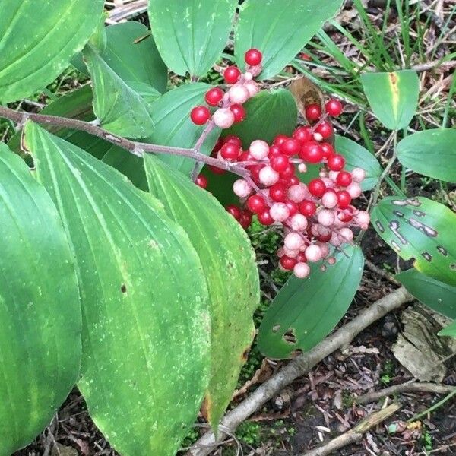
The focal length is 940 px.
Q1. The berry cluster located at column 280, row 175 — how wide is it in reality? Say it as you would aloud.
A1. six centimetres

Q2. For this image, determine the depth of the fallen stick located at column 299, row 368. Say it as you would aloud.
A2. fifty-two centimetres

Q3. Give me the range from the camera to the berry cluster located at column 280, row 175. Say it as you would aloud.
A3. thirty-seven centimetres

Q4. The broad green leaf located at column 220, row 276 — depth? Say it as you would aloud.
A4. thirty-six centimetres

